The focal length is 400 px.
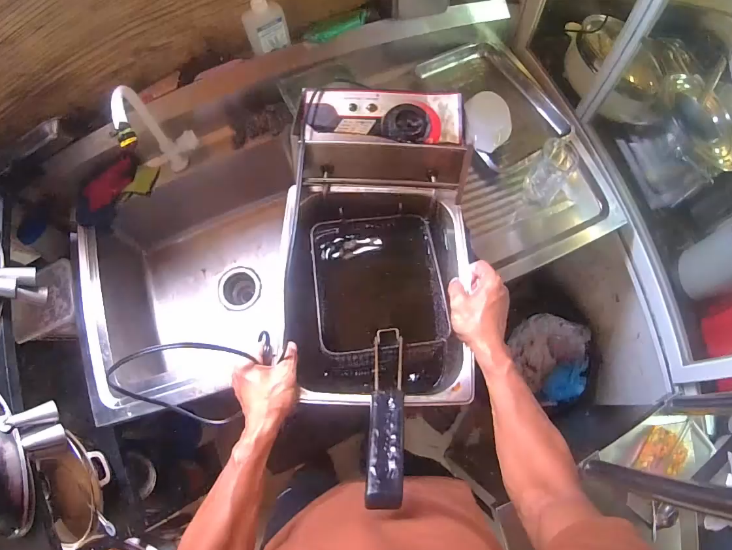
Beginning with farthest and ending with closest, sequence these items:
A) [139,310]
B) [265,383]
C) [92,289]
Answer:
[139,310] → [92,289] → [265,383]

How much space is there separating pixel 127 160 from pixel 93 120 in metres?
0.135

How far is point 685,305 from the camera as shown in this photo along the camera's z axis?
723 millimetres

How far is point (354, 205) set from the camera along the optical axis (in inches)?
24.15

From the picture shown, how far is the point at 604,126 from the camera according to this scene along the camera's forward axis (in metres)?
0.837

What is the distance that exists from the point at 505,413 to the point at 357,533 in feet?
0.739

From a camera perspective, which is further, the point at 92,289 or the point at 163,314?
the point at 163,314

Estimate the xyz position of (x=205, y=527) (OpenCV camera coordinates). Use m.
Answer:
(-0.172, 0.289, 0.363)

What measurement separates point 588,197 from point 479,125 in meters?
0.286

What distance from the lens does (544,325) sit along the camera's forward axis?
1.231 metres

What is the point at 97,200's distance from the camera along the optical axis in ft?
2.506

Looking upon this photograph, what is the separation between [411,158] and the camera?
62.5 cm

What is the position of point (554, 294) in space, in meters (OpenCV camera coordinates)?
(0.629, 0.069, 1.236)

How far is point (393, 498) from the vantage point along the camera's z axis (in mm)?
370

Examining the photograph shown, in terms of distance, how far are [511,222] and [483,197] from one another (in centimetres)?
8.6

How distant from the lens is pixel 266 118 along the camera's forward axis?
78.8cm

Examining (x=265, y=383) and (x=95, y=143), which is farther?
(x=95, y=143)

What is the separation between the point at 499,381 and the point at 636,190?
0.661 metres

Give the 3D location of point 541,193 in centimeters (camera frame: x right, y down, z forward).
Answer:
(35.1, -15.6, 73.1)

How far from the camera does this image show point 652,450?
1.976ft

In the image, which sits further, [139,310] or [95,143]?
[139,310]

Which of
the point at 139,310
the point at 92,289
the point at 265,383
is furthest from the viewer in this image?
the point at 139,310

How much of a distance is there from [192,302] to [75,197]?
1.334ft
